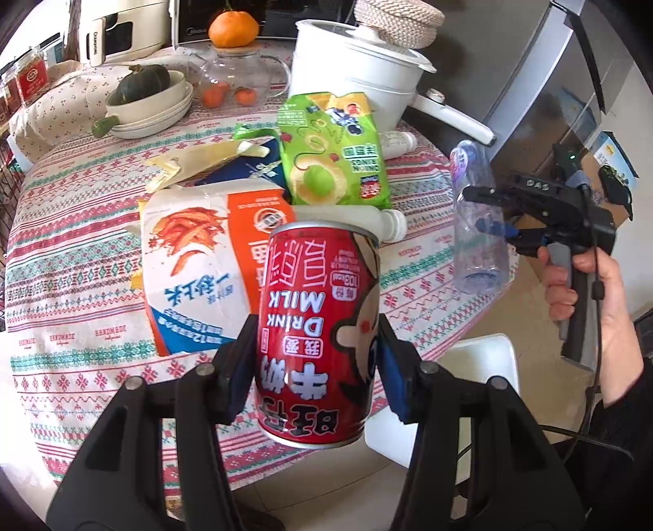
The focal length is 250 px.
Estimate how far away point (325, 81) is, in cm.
30.1
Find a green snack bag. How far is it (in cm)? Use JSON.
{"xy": [329, 148], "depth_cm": 28.1}
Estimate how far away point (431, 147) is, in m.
0.462
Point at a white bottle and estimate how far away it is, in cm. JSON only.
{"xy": [388, 225], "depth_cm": 26.6}
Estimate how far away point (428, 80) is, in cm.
50.7
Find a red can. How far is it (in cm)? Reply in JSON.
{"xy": [318, 312], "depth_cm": 8.3}
